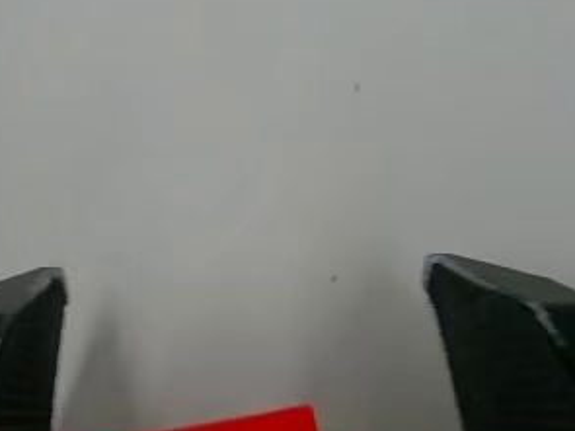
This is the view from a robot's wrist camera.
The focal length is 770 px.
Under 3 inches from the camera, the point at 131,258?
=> Nope.
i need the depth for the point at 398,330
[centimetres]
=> The point at 398,330 sits about 10.5 centimetres away.
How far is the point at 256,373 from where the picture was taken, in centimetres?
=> Around 10.4 centimetres.
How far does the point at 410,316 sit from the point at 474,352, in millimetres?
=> About 14 millimetres apart.
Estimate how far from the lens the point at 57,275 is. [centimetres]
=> About 10.6 centimetres.
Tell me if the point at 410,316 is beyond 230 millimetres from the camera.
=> Nope.
